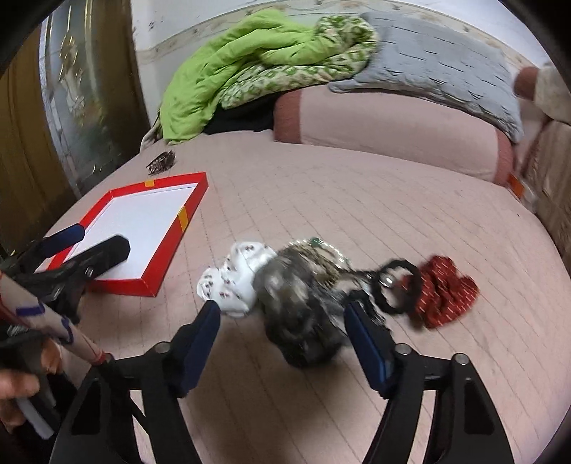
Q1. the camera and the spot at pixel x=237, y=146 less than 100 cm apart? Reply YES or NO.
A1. YES.

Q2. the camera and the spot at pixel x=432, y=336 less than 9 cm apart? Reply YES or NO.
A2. NO.

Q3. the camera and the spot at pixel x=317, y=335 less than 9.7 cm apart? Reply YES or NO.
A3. NO.

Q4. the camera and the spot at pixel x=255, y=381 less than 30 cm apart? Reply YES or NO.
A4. YES.

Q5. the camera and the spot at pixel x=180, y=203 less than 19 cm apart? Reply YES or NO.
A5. NO.

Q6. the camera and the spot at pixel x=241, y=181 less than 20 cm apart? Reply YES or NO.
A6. NO.

